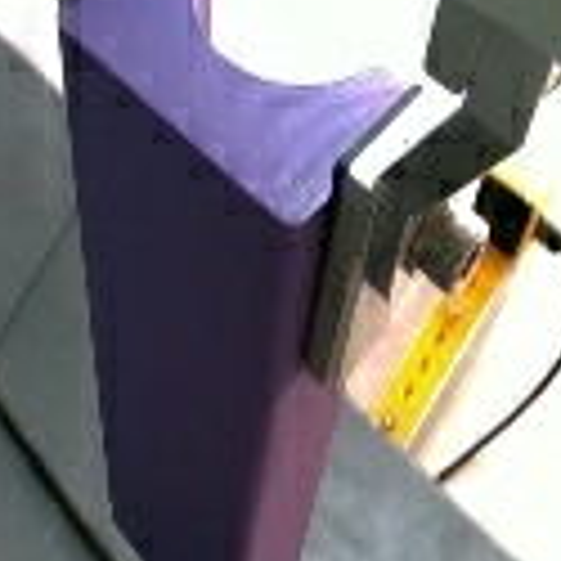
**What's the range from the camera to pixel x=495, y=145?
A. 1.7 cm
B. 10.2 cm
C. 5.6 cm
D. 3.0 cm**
B.

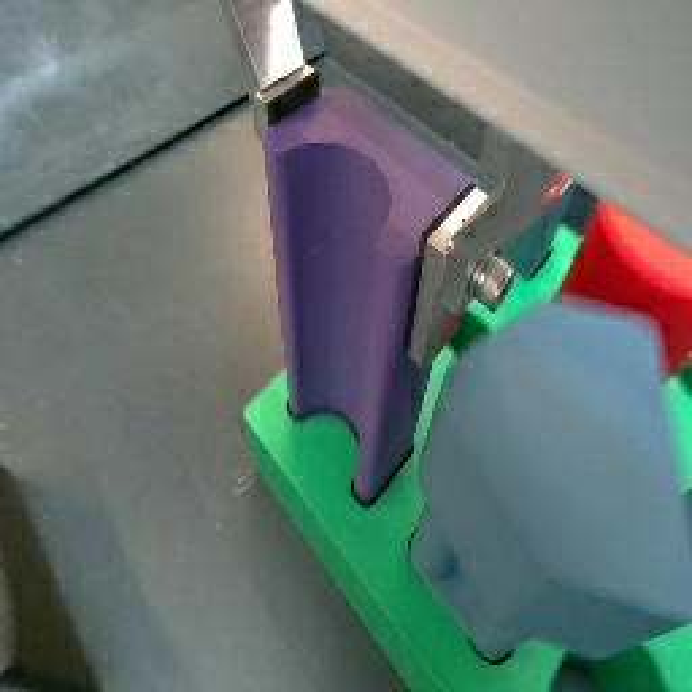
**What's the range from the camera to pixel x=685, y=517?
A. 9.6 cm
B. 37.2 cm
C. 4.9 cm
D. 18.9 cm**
A.

